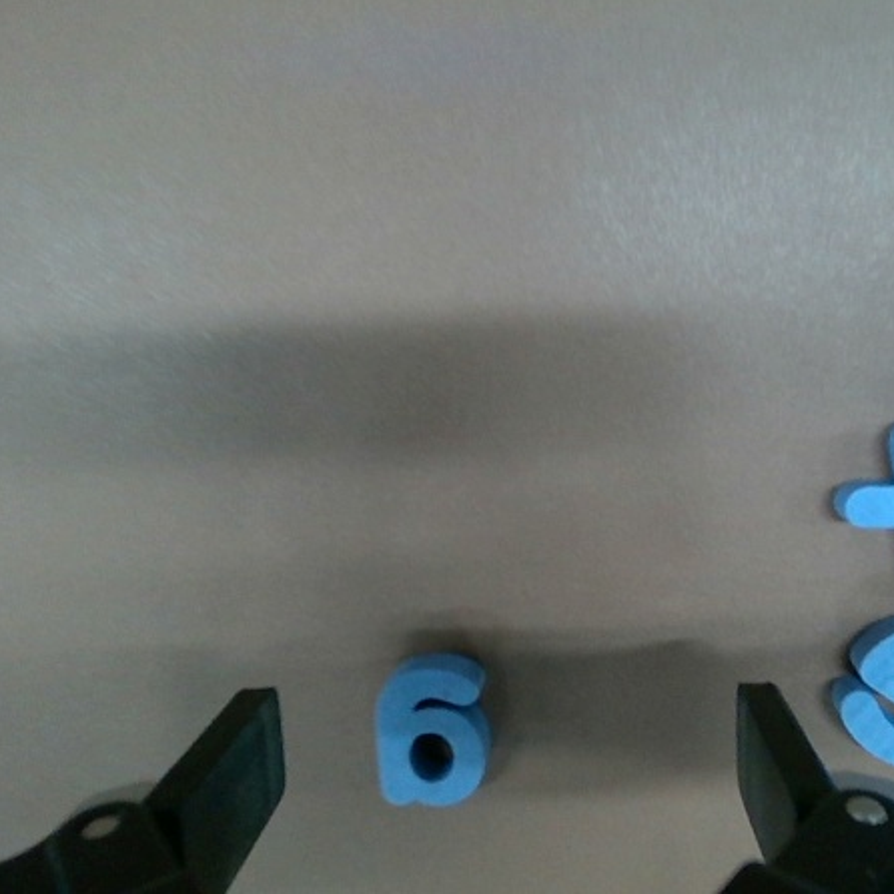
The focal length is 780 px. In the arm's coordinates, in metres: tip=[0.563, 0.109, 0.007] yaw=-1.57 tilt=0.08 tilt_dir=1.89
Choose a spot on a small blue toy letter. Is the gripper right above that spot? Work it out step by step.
Small blue toy letter: pixel (429, 722)
Spot straight below the gripper: (515, 679)
Offset right in the picture ≈ -0.017 m
Offset up in the picture ≈ -0.005 m
Picture right, in the arm's axes = (cos(yaw), sin(yaw)) = (cos(-1.57), sin(-1.57)) = (0.001, -1.000)
Picture up, in the arm's axes = (-sin(yaw), cos(yaw)) = (1.000, 0.001)
Move = offset right · picture right + offset up · picture up = -0.017 · (0.001, -1.000) + (-0.005) · (1.000, 0.001) = (-0.005, 0.017) m
New position = tip + move = (0.563, 0.109) + (-0.005, 0.017) = (0.558, 0.126) m
Distance to move = √((-0.005)² + 0.017²) = 0.018 m
Lined up (within 0.02 m)? 0.018 < 0.02, so yes
